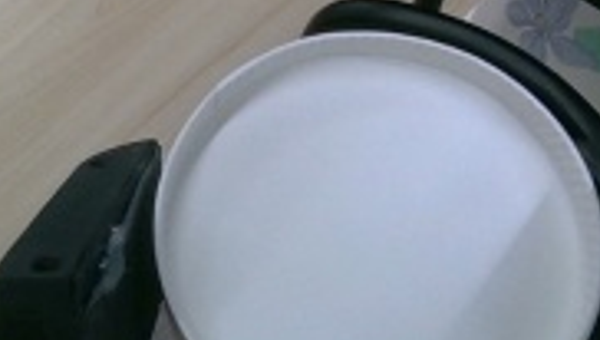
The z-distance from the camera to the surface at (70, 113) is 0.26 m.
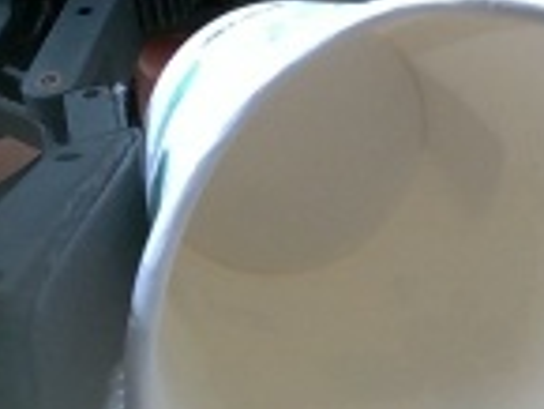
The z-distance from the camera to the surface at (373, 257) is 0.13 m.
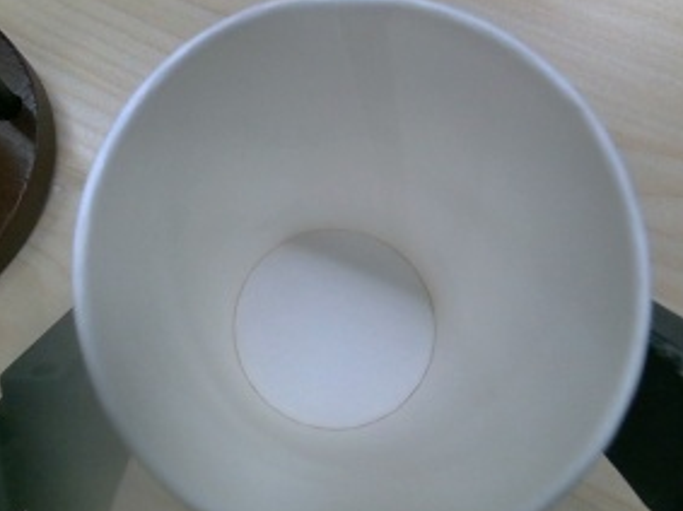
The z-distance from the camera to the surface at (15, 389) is 0.06 m.
